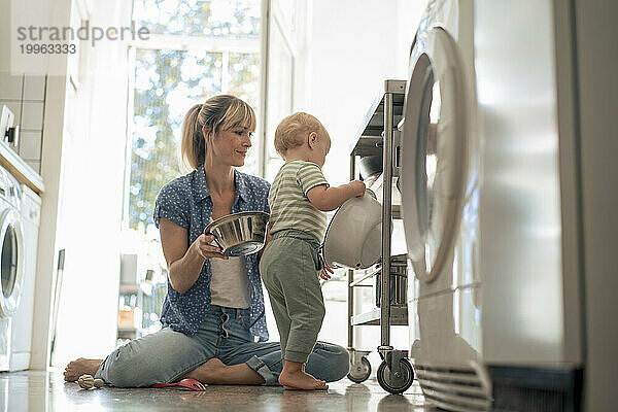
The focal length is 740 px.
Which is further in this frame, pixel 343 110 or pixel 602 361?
pixel 343 110

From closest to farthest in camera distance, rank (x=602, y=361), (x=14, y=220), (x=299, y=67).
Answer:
1. (x=602, y=361)
2. (x=14, y=220)
3. (x=299, y=67)

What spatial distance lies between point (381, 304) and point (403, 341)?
50.4 inches

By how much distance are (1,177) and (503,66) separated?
2.29 m

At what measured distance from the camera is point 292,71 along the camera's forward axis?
4137 mm

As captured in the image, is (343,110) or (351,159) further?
(343,110)

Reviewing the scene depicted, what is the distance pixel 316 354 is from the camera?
189 centimetres

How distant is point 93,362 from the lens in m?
1.94

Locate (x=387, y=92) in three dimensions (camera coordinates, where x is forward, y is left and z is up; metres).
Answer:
(1.78, -0.19, 0.27)

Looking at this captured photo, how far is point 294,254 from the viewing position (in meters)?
1.67

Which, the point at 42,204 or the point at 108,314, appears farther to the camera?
the point at 108,314

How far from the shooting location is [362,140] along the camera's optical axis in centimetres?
220

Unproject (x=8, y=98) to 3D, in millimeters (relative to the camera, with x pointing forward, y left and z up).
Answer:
(3658, 1481, 531)

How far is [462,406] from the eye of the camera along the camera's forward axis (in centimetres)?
90

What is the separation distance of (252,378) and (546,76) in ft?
4.33

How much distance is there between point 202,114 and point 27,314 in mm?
1721

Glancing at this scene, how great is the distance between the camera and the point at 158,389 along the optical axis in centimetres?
168

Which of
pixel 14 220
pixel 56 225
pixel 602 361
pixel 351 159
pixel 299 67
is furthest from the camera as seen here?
pixel 299 67

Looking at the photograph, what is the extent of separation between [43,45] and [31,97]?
0.30 meters

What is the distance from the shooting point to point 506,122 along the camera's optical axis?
776 millimetres

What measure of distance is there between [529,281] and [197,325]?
1.29m

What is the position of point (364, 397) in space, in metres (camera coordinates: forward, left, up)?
(1.54, -0.11, -0.40)

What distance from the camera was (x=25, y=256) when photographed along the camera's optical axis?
312 cm
